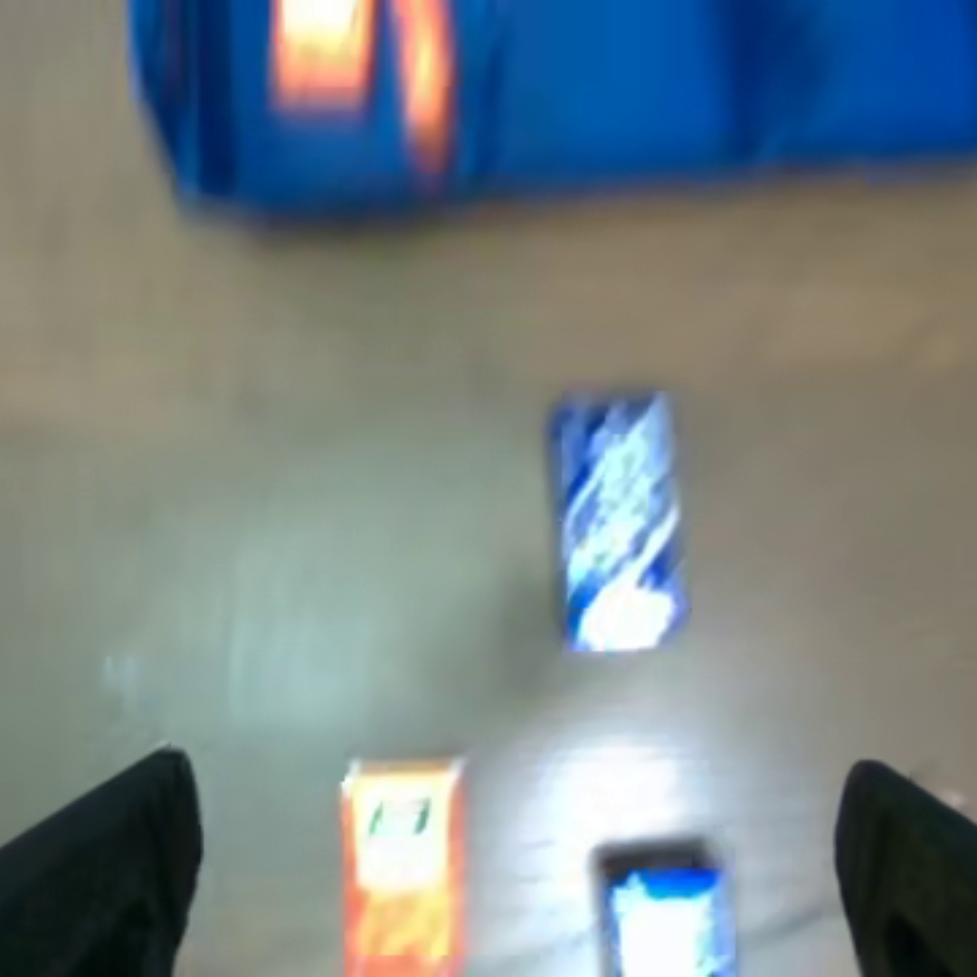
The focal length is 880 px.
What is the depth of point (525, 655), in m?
0.290
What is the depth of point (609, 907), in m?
0.280
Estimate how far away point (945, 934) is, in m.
0.069
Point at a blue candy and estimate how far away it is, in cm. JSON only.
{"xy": [617, 522], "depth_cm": 27.4}
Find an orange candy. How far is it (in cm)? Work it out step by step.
Position in the image: (403, 867)
Edge pixels: (344, 869), (466, 866)
Size in pixels = √((466 − 344)² + (869 − 866)²) = 122 px
Actual size ≈ 3.9 cm
Depth = focal length × actual size / size in pixels = 880 × 3.9 / 122 = 28.1 cm
